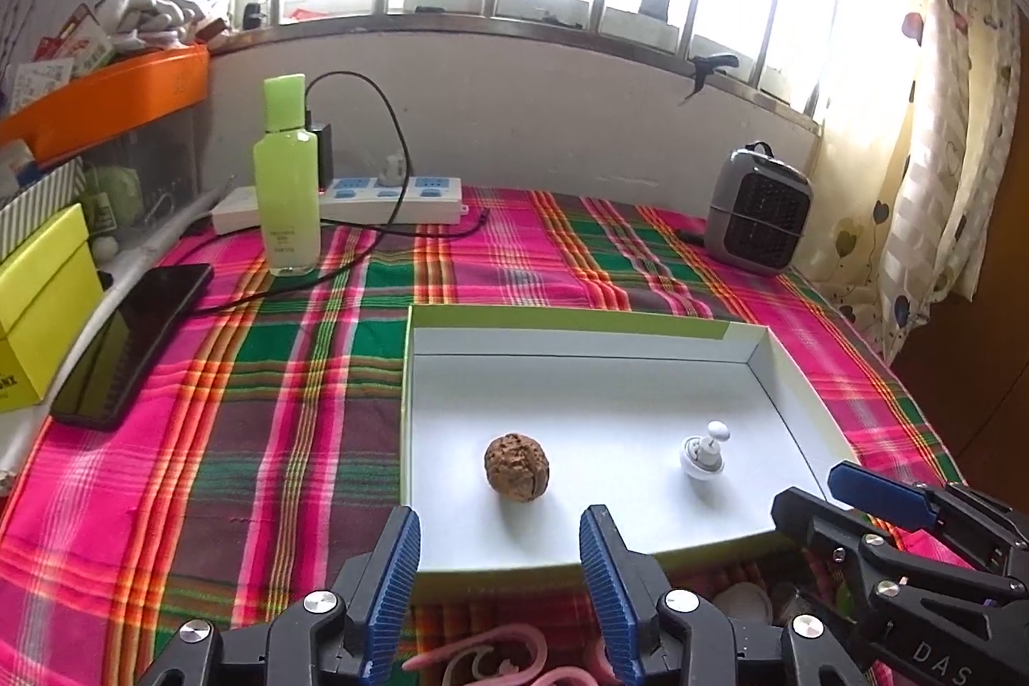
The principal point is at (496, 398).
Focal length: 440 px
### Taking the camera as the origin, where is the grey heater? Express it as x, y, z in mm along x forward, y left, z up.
(367, -266, 205)

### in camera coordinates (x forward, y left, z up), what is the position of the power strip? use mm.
(368, 99, 196)

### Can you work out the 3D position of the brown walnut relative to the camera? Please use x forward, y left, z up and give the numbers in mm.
(175, -7, -26)

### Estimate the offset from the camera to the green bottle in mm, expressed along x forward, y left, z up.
(249, 148, 157)

